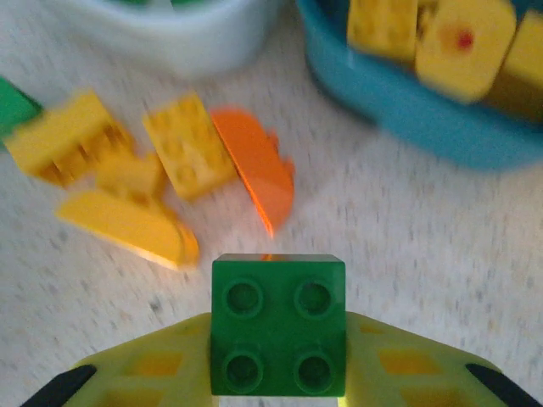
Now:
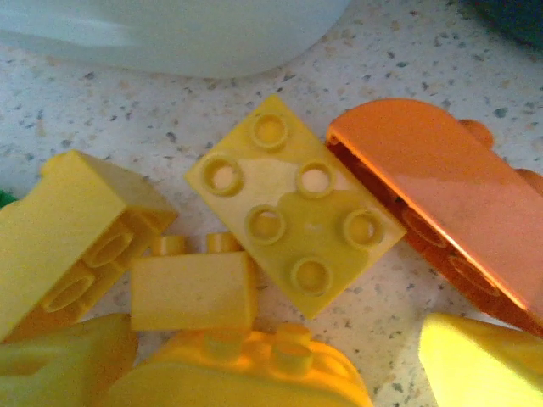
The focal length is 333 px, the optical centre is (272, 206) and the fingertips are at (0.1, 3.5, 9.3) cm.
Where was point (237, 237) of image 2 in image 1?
[159, 152]
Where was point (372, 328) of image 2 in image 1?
[216, 222]
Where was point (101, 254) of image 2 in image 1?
[89, 145]
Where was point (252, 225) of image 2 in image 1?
[167, 148]
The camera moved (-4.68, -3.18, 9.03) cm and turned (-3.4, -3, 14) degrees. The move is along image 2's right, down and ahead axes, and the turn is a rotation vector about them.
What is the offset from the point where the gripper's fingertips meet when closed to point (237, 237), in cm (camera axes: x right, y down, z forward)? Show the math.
In image 1: (159, 152)
Lens distortion: small
With the camera's turn undone = (159, 152) rotated by (3.4, 3, -14) degrees = (165, 160)
Shift in y = 160 - 237 = -77 px
Pixels from centre = 160 - 206 = -46 px
Depth = (focal length * move down - pixels from centre * move ahead) / shift = (333 * (-3.18) - (-46) * 9.03) / (-77) = (-1058.94 - (-415.38)) / (-77) = -643.56 / (-77) = 8.4 cm
Right of the camera = (x - centre x) * depth / focal length = (237 - 272) * 8.4 / 333 = -0.9 cm
Down from the camera = (y - centre y) * depth / focal length = (237 - 206) * 8.4 / 333 = 0.8 cm
From the fingertips = (right, down, depth) - fingertips = (-0.9, 0.8, 8.4) - (0.1, 3.5, 9.3) = (-1.0, -2.7, -0.9) cm
Would closing now pinch that exact spot? no
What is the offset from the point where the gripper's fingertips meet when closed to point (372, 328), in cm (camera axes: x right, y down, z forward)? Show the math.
In image 1: (216, 222)
Lens distortion: small
With the camera's turn undone = (216, 222) rotated by (3.4, 3, -14) degrees = (237, 213)
Shift in x = 237 - 372 = -135 px
Pixels from centre = 237 - 272 = -35 px
Depth = (focal length * move right - pixels from centre * move ahead) / shift = (333 * (-4.68) - (-35) * 9.03) / (-135) = (-1558.44 - (-316.05)) / (-135) = -1242.39 / (-135) = 9.2 cm
Right of the camera = (x - centre x) * depth / focal length = (372 - 272) * 9.2 / 333 = 2.8 cm
Down from the camera = (y - centre y) * depth / focal length = (328 - 206) * 9.2 / 333 = 3.4 cm
From the fingertips = (right, down, depth) - fingertips = (2.8, 3.4, 9.2) - (0.1, 3.5, 9.3) = (2.7, -0.1, -0.1) cm
Would closing now pinch that exact spot? maybe
